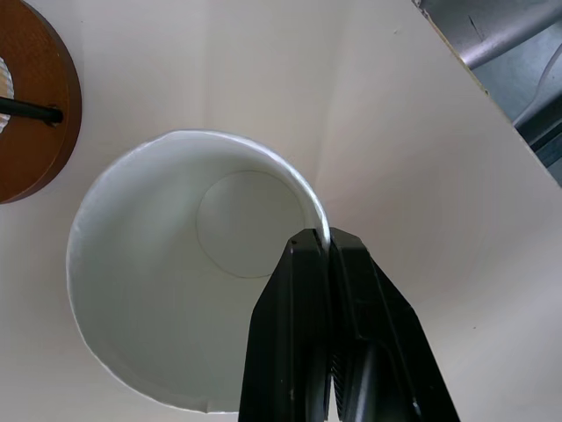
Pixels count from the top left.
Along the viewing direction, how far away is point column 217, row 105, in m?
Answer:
around 0.169 metres
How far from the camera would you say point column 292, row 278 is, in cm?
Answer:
around 7.0 centimetres
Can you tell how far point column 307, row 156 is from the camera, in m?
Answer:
around 0.165 metres
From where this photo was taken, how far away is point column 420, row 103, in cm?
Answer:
around 15.9 centimetres
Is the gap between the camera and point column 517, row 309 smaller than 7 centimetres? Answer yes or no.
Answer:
no
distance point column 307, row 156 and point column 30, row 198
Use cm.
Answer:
around 14.6 centimetres
